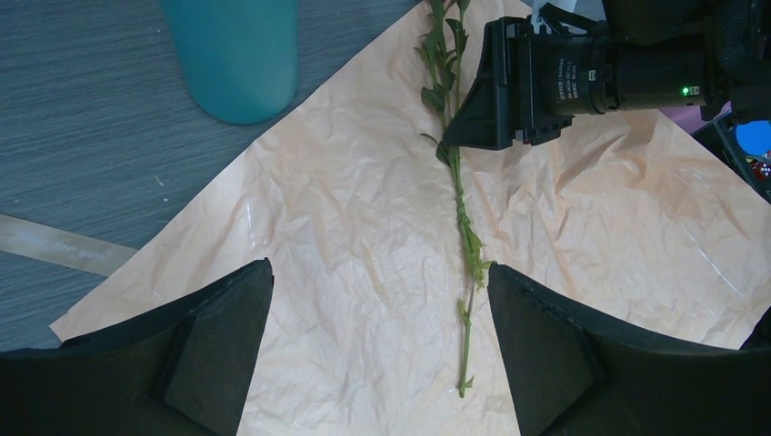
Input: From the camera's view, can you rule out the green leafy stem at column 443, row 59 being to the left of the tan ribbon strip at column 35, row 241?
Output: yes
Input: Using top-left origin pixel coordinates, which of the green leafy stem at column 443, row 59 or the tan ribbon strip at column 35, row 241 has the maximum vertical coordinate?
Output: the tan ribbon strip
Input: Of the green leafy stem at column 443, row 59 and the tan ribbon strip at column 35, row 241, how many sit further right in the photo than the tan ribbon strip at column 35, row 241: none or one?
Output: one
